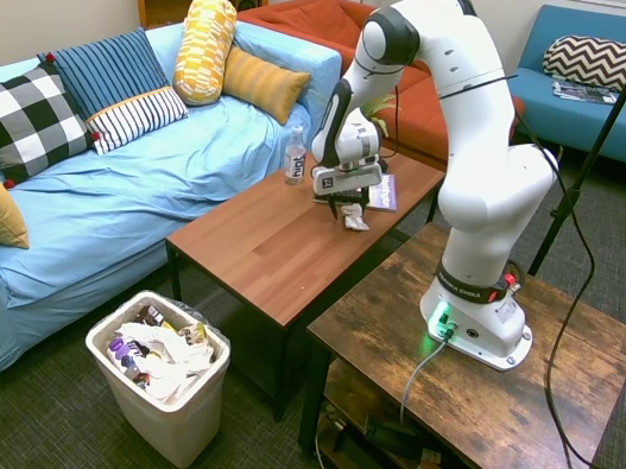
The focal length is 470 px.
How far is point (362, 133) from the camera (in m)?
1.18
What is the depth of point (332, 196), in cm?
137.0
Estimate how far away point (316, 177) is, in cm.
133.0
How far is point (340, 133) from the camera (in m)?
1.11
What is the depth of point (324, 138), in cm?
115.2
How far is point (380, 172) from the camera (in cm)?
134.6
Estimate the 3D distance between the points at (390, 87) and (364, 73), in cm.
6.6
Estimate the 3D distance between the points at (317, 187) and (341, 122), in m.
0.29
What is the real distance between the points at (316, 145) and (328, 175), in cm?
17.0
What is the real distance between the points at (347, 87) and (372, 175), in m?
0.38
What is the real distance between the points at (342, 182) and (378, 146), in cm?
19.0
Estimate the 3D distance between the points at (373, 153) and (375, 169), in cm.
14.9
